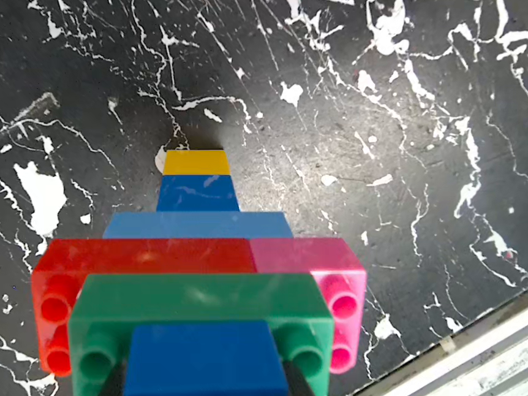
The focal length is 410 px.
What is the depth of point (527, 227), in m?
0.243
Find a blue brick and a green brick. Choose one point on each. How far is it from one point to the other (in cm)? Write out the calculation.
Blue brick: at (196, 224), depth ≈ 14.0 cm
Green brick: at (123, 301), depth ≈ 9.9 cm
Offset in the image plane ≈ 2.0 cm
Depth offset = 14.0 - 9.9 = 4.1 cm
Straight-line distance = √(offset in the image plane² + depth offset²) = √(2.0² + 4.1²) = 4.6 cm
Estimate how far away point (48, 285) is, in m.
0.114
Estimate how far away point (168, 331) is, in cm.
9.2
